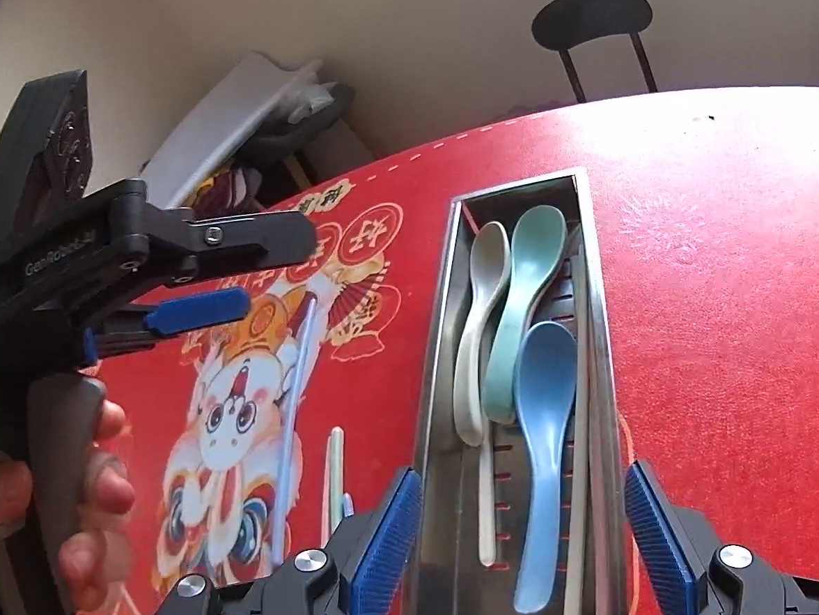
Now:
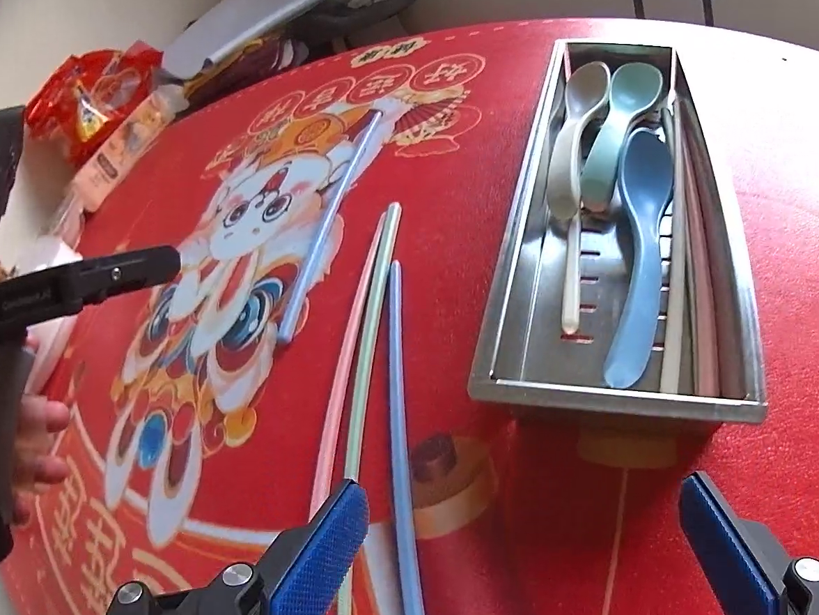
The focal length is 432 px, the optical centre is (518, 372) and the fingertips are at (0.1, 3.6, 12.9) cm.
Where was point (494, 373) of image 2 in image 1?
out of view
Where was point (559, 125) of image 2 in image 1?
[465, 313]
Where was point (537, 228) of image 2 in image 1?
[454, 448]
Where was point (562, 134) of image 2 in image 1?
[464, 335]
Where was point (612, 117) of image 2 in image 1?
[513, 298]
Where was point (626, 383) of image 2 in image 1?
[534, 613]
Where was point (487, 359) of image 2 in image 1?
out of view
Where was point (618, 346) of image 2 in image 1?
[523, 580]
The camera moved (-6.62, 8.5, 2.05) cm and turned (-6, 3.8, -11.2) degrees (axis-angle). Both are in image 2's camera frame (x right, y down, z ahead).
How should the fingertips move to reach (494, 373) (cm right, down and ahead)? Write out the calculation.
Match in image 1: out of view, so can't triangulate
Depth by eye ~ 14.2 cm
Right of the camera = (x - centre x) * depth / focal length = (494 - 518) * 14.2 / 432 = -0.8 cm
Down from the camera = (y - centre y) * depth / focal length = (373 - 372) * 14.2 / 432 = 0.0 cm
From the fingertips = (right, down, depth) - fingertips = (-0.8, 0.0, 14.2) - (0.1, 3.6, 12.9) = (-0.9, -3.6, 1.3) cm
Would closing now pinch that exact spot? no
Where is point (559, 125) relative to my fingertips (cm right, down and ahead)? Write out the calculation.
Match in image 1: (465, 313)
Lens distortion: too large to triangulate
Depth by eye ~ 22.5 cm
Right of the camera ~ 2.4 cm
Down from the camera ~ -14.6 cm
From the fingertips = (right, down, depth) - fingertips = (2.4, -14.6, 22.5) - (0.1, 3.6, 12.9) = (2.3, -18.2, 9.6) cm
Would closing now pinch that exact spot? no
